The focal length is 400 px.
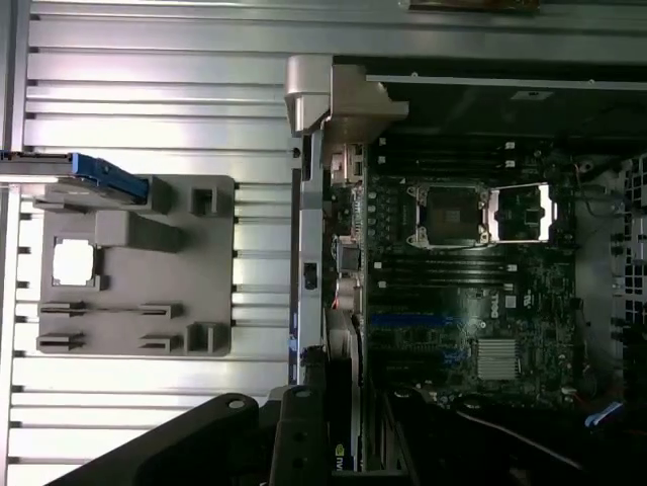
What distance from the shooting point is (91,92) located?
0.473 m

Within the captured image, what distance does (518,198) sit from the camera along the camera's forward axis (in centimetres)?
45.0

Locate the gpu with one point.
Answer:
[346,454]

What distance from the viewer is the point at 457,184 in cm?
44.9

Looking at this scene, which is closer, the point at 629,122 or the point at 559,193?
the point at 629,122

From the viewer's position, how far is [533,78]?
0.999 ft

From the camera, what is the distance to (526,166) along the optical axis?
1.482 ft

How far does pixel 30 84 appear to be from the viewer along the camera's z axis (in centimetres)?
47.6

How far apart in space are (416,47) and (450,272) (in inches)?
10.62

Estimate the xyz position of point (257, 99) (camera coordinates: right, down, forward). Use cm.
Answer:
(-7.7, -17.5, 46.9)

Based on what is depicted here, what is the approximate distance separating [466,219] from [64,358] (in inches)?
19.21

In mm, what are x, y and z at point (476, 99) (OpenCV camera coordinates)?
(139, -134, 357)

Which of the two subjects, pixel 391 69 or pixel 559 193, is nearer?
pixel 391 69

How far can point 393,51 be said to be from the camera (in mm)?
470

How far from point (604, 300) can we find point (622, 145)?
183 millimetres

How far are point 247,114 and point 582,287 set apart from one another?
44.2 centimetres

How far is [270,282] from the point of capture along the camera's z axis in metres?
0.459
